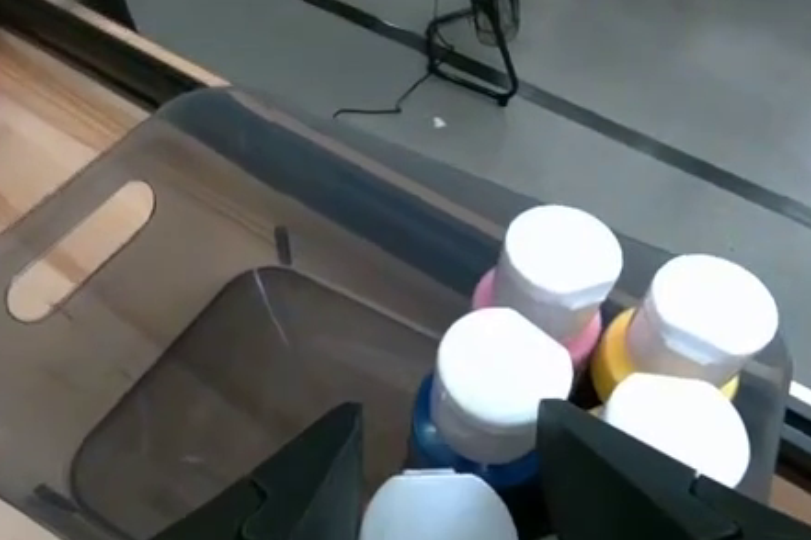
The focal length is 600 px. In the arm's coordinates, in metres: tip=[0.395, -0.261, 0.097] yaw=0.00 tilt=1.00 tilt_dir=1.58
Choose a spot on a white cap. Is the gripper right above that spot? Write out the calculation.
White cap: pixel (504, 366)
Going straight down, the gripper lands at: (461, 422)
Gap right in the image ≈ 0.008 m
Gap up in the image ≈ 0.011 m
Image right, in the arm's axes = (cos(yaw), sin(yaw)) = (cos(0.00), sin(0.00)) = (1.000, 0.000)
Image up, in the arm's axes = (-sin(yaw), cos(yaw)) = (0.000, 1.000)
Move = gap right × image right + gap up × image up = 0.008 × (1.000, 0.000) + 0.011 × (0.000, 1.000) = (0.008, 0.011) m
Goal = tip + move = (0.395, -0.261) + (0.008, 0.011) = (0.403, -0.250) m
Length of the move = √(0.008² + 0.011²) = 0.014 m
Lined up (within 0.02 m)? 0.014 < 0.02, so yes
